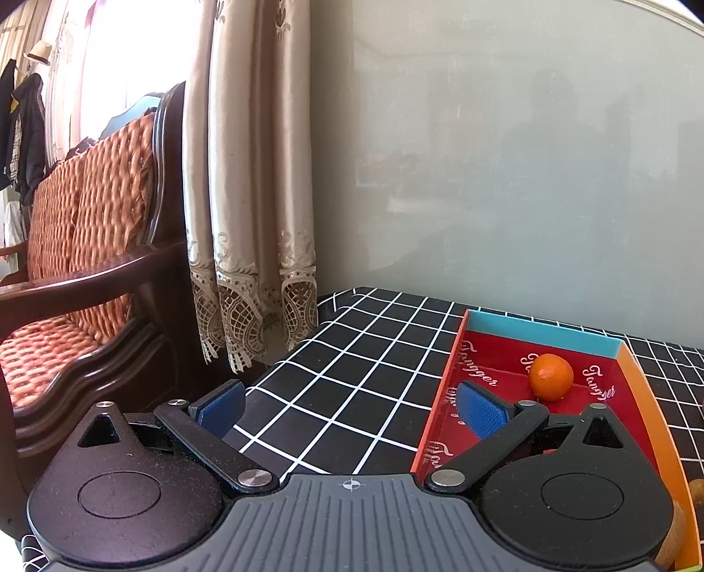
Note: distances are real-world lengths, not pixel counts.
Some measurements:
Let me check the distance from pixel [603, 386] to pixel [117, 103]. around 157.3 cm
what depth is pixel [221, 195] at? around 42.4 cm
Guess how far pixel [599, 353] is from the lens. around 24.6 cm
